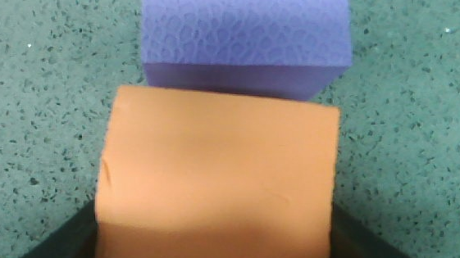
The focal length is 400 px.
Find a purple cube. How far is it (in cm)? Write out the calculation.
Position in the image: (249, 24)
Edge pixels: (142, 27), (348, 27)
Size in the image = 348 − 142 = 206 px
Actual size ≈ 5.9 cm
Depth = focal length × actual size ÷ size in the image = 400 × 5.9 ÷ 206 = 11.5 cm
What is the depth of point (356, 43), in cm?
18.0
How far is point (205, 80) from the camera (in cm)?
12.9
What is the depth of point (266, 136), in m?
0.10
